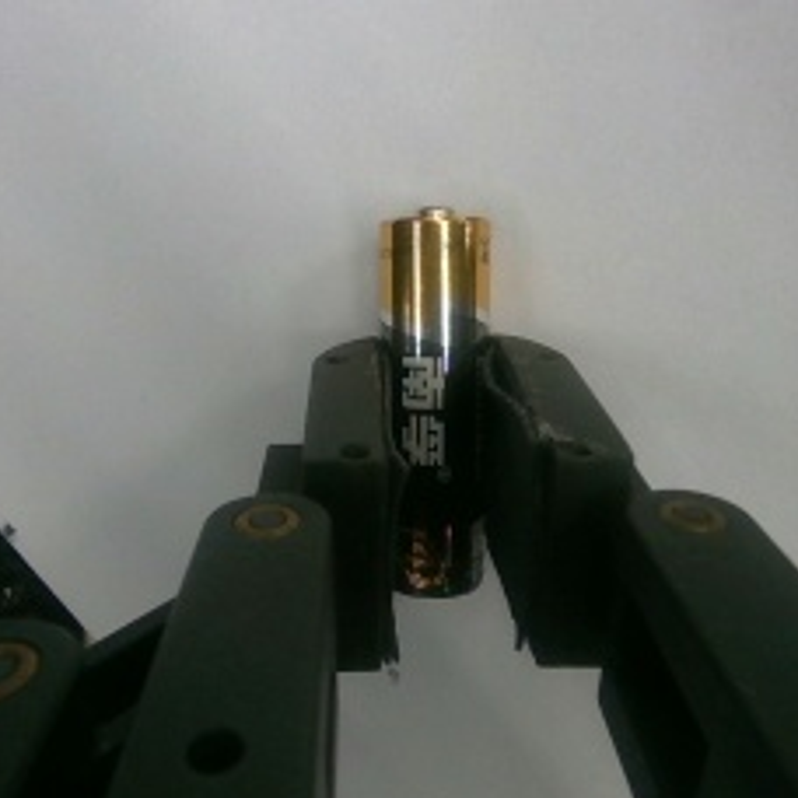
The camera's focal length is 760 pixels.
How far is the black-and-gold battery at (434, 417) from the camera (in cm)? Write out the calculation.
True span ≈ 4.8 cm
Edge pixels: (434, 208), (434, 596)
Span in pixels = 596 - 208 = 388 px
Depth = focal length · true span / span in pixels = 760 · 4.8 / 388 = 9.4 cm
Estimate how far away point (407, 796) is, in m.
0.122
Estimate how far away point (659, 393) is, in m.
0.107
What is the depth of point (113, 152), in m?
0.106
